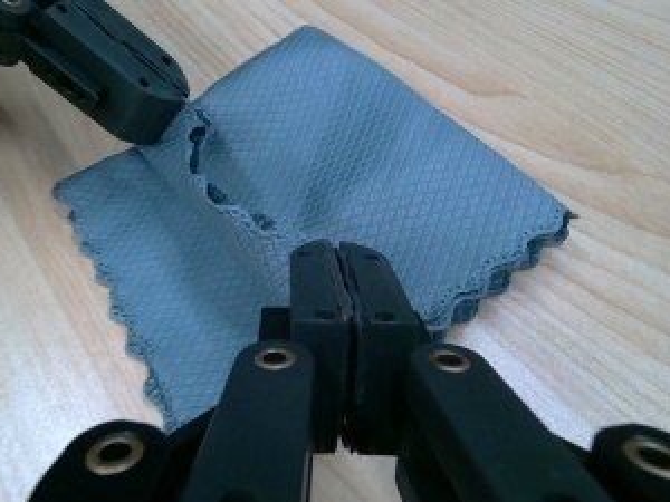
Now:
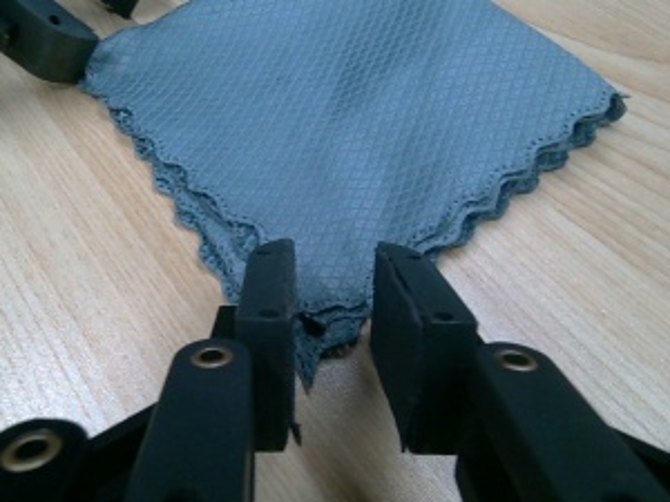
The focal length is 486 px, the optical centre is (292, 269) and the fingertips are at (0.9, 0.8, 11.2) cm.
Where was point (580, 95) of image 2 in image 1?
[534, 213]
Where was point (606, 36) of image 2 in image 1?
[560, 144]
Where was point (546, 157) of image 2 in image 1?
[499, 276]
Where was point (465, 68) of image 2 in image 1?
[423, 185]
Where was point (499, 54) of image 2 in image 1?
[456, 170]
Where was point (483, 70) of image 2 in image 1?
[440, 187]
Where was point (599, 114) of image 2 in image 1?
[551, 234]
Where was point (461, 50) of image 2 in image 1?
[419, 166]
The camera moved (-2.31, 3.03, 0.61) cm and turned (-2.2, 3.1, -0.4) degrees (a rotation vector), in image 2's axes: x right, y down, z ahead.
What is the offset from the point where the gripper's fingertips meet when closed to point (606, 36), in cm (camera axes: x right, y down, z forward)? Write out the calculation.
Match in image 1: (560, 144)
Lens distortion: small
With the camera's turn undone = (560, 144) rotated by (2.2, -3.1, 0.4) degrees = (530, 129)
Parallax in y = 129 - 36 = 93 px
Pixels from centre = 129 - 269 = -140 px
Depth = (focal length * move down - pixels from centre * move ahead) / parallax = (486 * 3.03 - (-140) * 0.61) / 93 = (1472.58 - (-85.4)) / 93 = 1557.98 / 93 = 16.8 cm
Right of the camera ≈ 11.0 cm
Down from the camera ≈ -8.1 cm
Offset = (right, down, depth) - fingertips = (11.0, -8.1, 16.8) - (0.9, 0.8, 11.2) = (10.1, -8.9, 5.6) cm
Between the fingers? no
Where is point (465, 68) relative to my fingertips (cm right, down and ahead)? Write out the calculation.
Match in image 1: (423, 185)
Lens distortion: small
With the camera's turn undone = (423, 185) rotated by (2.2, -3.1, 0.4) degrees = (397, 168)
Parallax in y = 168 - 68 = 100 px
Pixels from centre = 168 - 269 = -101 px
Depth = (focal length * move down - pixels from centre * move ahead) / parallax = (486 * 3.03 - (-101) * 0.61) / 100 = (1472.58 - (-61.61)) / 100 = 1534.19 / 100 = 15.3 cm
Right of the camera = (x - centre x) * depth / focal length = (465 - 292) * 15.3 / 486 = 5.4 cm
Down from the camera = (y - centre y) * depth / focal length = (68 - 269) * 15.3 / 486 = -6.3 cm
Offset = (right, down, depth) - fingertips = (5.4, -6.3, 15.3) - (0.9, 0.8, 11.2) = (4.5, -7.1, 4.1) cm
Between the fingers? no
